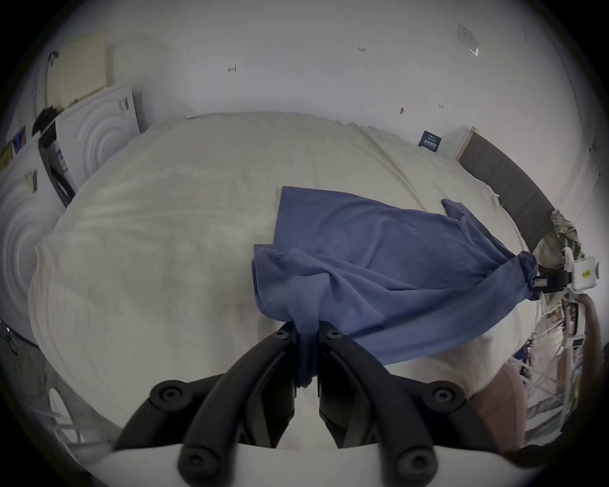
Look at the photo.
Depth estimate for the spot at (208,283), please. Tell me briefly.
It's about 21.5 cm away.
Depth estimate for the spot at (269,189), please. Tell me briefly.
It's about 34.3 cm away.
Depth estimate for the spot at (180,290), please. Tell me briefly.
It's about 20.0 cm away.
